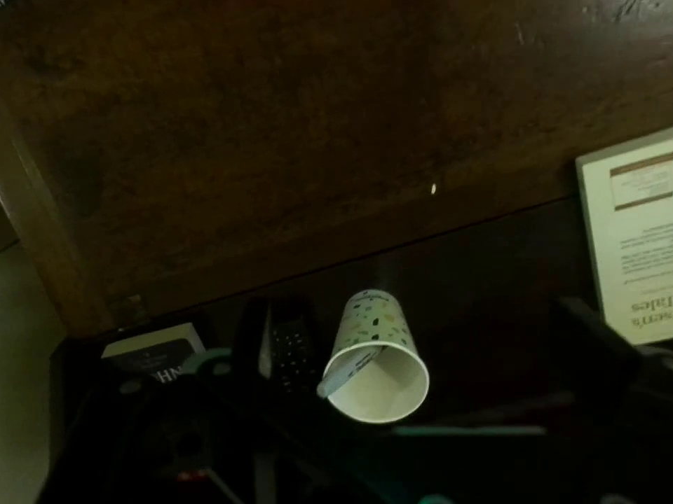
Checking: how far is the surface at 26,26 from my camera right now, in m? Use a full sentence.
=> Seen from the camera, the surface at 26,26 lies at a depth of 0.442 metres.
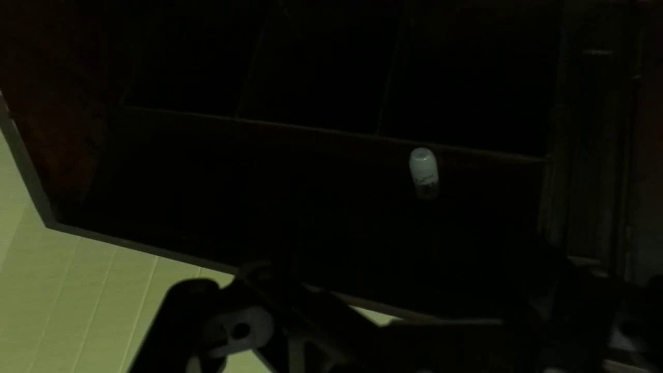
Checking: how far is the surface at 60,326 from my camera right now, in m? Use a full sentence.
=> Seen from the camera, the surface at 60,326 lies at a depth of 0.628 metres.
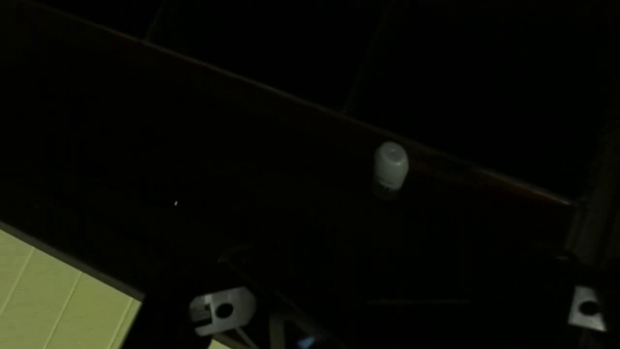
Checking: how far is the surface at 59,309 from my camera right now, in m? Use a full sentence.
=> Seen from the camera, the surface at 59,309 lies at a depth of 0.471 metres.
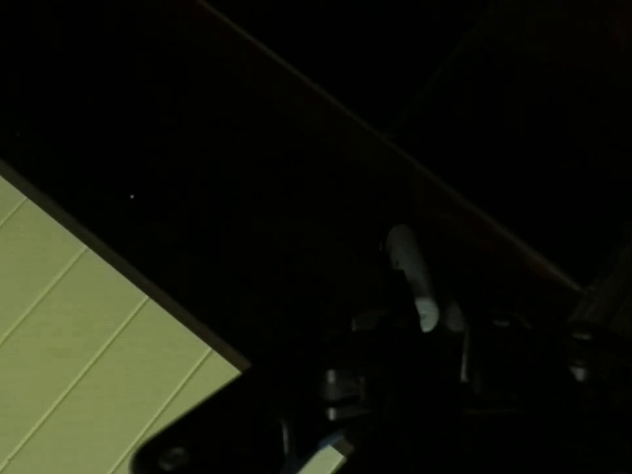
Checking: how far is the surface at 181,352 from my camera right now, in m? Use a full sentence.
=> Seen from the camera, the surface at 181,352 lies at a depth of 0.479 metres.
